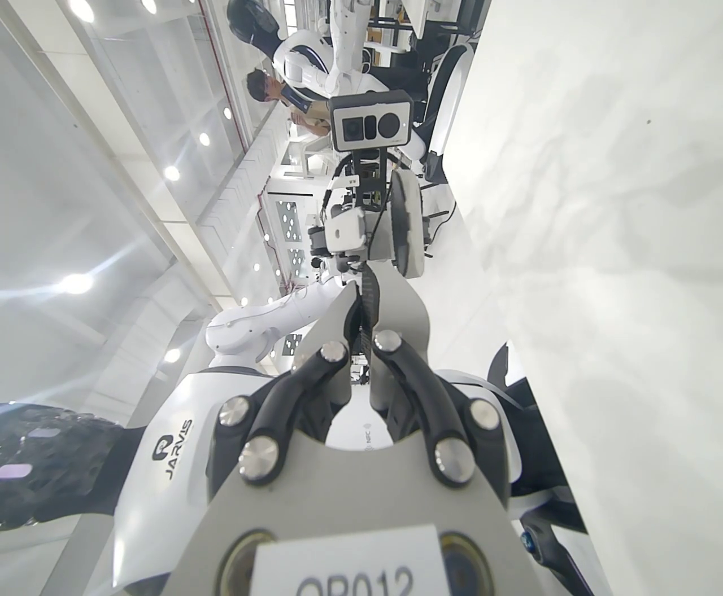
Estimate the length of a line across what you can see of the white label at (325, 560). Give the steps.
True span ≈ 3.3 cm
Opposite edges: (255, 560), (442, 560)
Span in the image = 442 − 255 = 187 px
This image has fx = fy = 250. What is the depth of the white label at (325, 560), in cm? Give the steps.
Distance = focal length × true span / span in the image = 250 × 3.3 / 187 = 4.4 cm
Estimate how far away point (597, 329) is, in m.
0.18
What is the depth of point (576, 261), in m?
0.20
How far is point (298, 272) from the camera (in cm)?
542.3
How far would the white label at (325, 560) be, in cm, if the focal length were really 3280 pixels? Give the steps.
Distance = focal length × true span / span in the image = 3280 × 3.3 / 187 = 57.9 cm
